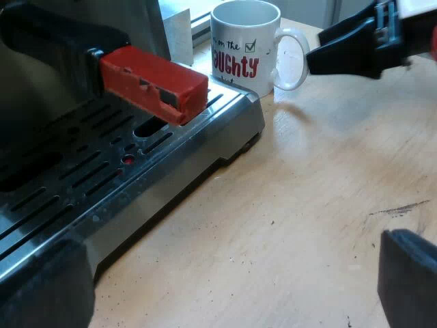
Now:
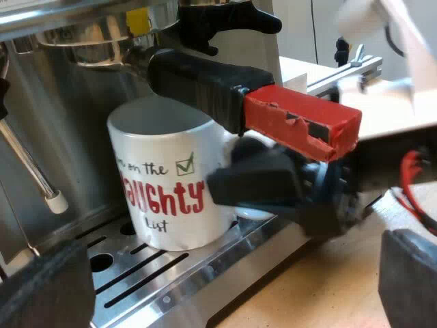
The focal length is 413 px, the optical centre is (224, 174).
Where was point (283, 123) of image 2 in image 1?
[138, 88]
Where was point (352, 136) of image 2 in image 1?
[201, 100]
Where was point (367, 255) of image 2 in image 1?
[246, 188]
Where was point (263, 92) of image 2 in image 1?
[118, 55]
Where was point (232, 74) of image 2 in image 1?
[86, 34]
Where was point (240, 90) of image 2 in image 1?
[93, 53]
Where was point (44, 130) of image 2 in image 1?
out of view
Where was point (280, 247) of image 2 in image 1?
[165, 189]
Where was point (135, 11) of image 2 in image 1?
out of view
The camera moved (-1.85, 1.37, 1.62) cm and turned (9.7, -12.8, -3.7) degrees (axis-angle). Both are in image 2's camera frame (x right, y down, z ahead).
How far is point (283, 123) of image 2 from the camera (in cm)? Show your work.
In image 1: (138, 88)
Lens distortion: small
Corrected for the turn = (138, 88) rotated by (-9.7, 12.8, 3.7) degrees = (236, 158)
Parallax in x = 236 − 283 = -47 px
Pixels from centre = 236 − 224 = 12 px
Depth = (focal length × move right − pixels from centre × move ahead) ÷ parallax = (413 × (-1.85) − 12 × 1.62) ÷ (-47) = (-764.05 − 19.44) ÷ (-47) = -783.49 ÷ (-47) = 16.7 cm
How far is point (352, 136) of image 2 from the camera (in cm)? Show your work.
In image 1: (201, 100)
Lens distortion: small
Corrected for the turn = (201, 100) rotated by (-9.7, 12.8, 3.7) degrees = (296, 172)
Parallax in x = 296 − 352 = -56 px
Pixels from centre = 296 − 224 = 72 px
Depth = (focal length × move right − pixels from centre × move ahead) ÷ parallax = (413 × (-1.85) − 72 × 1.62) ÷ (-56) = (-764.05 − 116.64) ÷ (-56) = -880.69 ÷ (-56) = 15.7 cm
